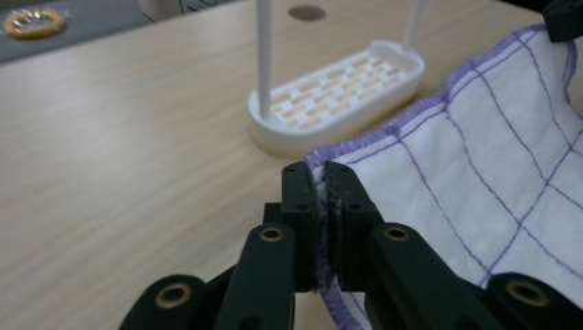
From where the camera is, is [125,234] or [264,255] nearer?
[264,255]

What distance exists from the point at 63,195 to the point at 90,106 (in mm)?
91

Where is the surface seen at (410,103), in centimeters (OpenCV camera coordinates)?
(10.3, -5.3, 25.8)

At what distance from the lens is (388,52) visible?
10.87 inches

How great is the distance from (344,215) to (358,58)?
0.24m

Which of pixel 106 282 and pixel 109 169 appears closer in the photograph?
pixel 106 282

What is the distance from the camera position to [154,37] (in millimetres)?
320

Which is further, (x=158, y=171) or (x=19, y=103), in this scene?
(x=19, y=103)

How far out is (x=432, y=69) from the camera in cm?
29.9

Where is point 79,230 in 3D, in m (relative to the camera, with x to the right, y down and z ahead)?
(-0.121, 0.037, 0.169)

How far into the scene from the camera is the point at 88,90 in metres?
0.26

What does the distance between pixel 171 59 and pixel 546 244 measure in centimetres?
32.8

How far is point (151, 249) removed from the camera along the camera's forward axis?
0.534 ft

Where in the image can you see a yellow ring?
[35,22]

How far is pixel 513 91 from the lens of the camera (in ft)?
0.63

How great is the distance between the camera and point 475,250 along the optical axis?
16.0cm

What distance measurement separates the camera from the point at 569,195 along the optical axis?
191 mm

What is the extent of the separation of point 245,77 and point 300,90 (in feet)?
0.20
